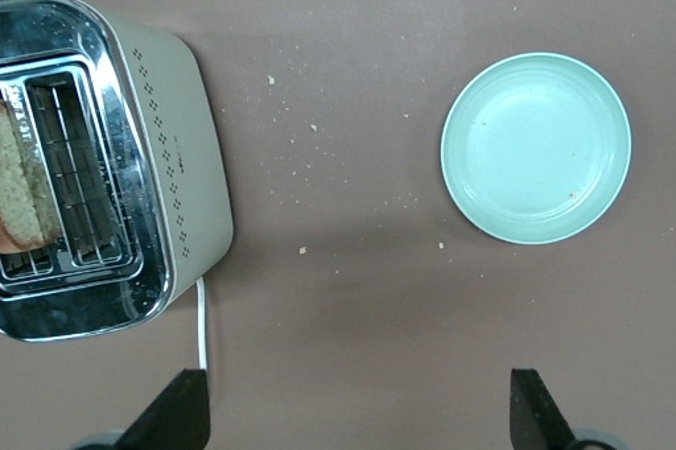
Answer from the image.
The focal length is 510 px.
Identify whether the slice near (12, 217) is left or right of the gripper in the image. Left
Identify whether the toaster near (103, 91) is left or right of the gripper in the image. Left
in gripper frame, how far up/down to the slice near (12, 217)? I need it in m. Up: 0.026 m
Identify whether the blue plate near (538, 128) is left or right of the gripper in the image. Right
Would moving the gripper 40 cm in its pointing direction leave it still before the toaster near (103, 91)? No
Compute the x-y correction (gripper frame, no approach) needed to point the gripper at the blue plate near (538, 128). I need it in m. Right: 0.163 m, then up: 0.090 m
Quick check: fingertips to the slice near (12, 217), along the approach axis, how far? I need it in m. 0.178 m
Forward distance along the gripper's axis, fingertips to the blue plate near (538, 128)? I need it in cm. 38.8 cm
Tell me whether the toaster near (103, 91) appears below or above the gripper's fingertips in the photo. Above
